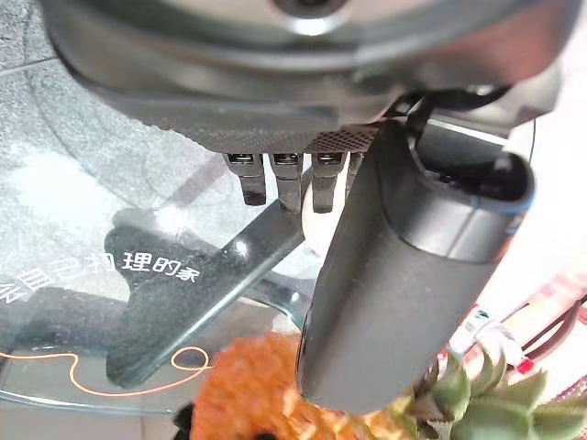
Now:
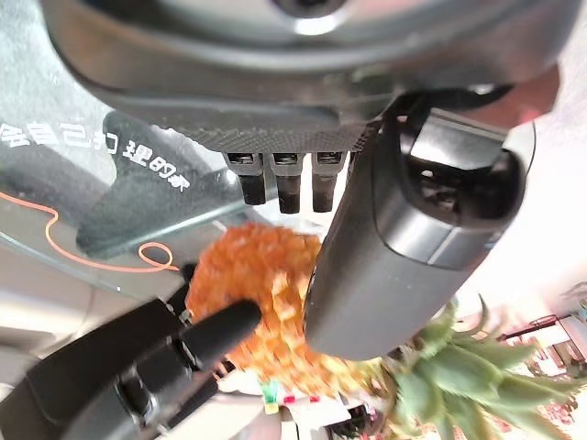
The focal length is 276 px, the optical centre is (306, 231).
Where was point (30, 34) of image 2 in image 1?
[16, 188]
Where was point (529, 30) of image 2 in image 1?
on the gripper
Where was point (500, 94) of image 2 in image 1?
on the gripper
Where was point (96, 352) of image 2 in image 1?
out of view
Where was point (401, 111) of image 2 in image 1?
on the gripper
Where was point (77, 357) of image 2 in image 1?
out of view
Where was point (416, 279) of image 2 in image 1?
on the gripper
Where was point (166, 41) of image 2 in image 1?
on the gripper
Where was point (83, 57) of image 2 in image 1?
on the gripper
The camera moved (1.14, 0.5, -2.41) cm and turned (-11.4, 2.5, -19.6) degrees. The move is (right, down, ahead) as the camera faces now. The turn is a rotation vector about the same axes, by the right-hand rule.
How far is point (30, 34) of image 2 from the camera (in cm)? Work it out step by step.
In image 1: (16, 188)
Lens distortion: too large to triangulate
Estimated depth ≈ 22.5 cm
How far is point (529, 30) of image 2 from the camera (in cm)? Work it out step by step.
In image 1: it moves with the camera, so can't triangulate
Estimated depth ≈ 3.7 cm
